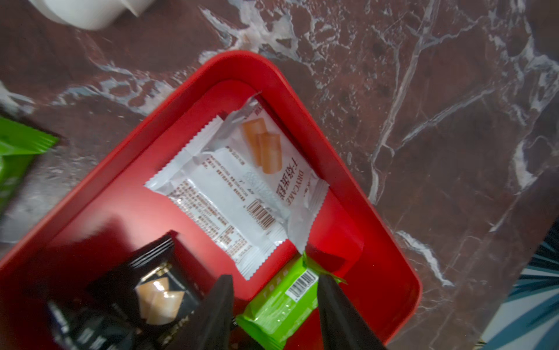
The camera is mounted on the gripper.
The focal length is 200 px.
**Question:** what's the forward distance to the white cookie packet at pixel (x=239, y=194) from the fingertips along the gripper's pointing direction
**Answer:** 45 millimetres.

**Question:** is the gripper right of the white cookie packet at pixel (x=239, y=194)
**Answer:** Yes.

